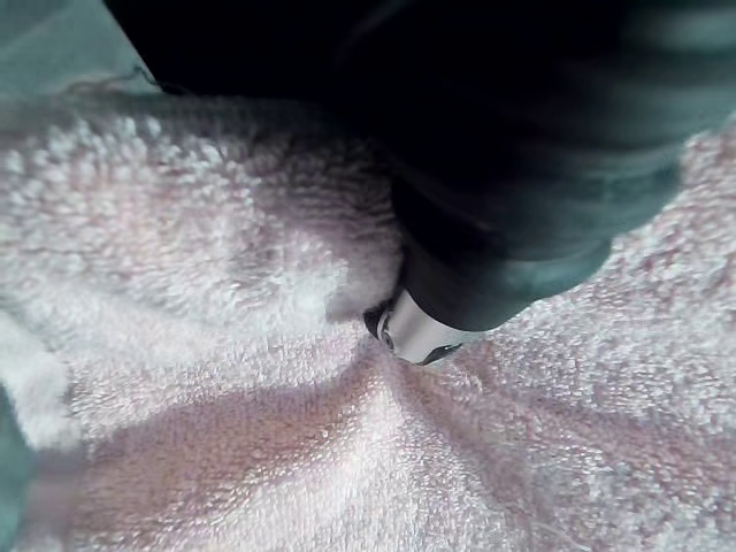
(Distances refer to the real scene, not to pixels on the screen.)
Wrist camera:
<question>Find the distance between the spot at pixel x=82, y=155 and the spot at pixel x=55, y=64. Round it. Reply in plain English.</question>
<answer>A straight line from the spot at pixel x=82, y=155 to the spot at pixel x=55, y=64 would be 6 cm long.</answer>
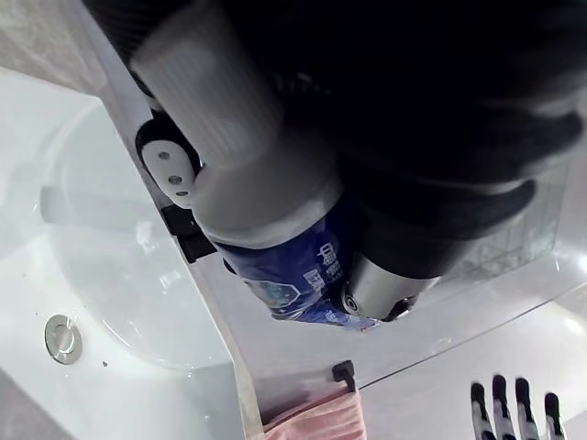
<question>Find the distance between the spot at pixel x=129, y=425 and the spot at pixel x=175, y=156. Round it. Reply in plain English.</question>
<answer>A straight line from the spot at pixel x=129, y=425 to the spot at pixel x=175, y=156 would be 33 cm long.</answer>
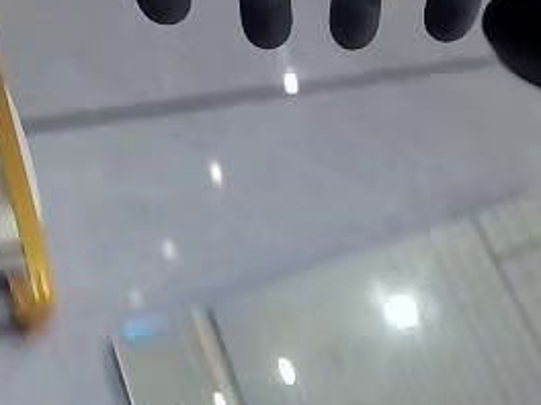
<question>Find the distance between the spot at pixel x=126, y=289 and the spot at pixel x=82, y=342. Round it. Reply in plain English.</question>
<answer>A straight line from the spot at pixel x=126, y=289 to the spot at pixel x=82, y=342 would be 5 cm long.</answer>
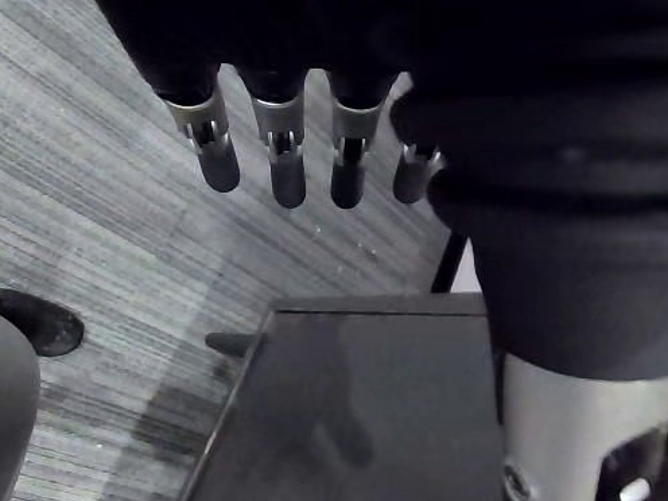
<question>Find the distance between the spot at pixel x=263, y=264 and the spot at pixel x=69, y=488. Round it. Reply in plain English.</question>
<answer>A straight line from the spot at pixel x=263, y=264 to the spot at pixel x=69, y=488 would be 38 cm long.</answer>
